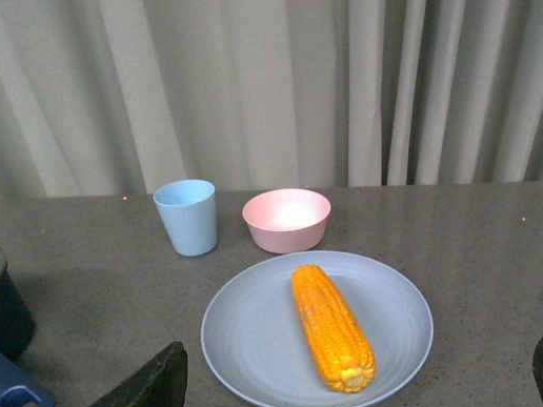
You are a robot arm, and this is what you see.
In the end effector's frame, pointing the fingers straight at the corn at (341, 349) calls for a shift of 6 millimetres right and 172 millimetres down.
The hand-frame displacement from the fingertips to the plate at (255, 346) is 76 millimetres left, 211 millimetres down and 235 millimetres forward.
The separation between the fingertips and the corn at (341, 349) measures 256 millimetres.
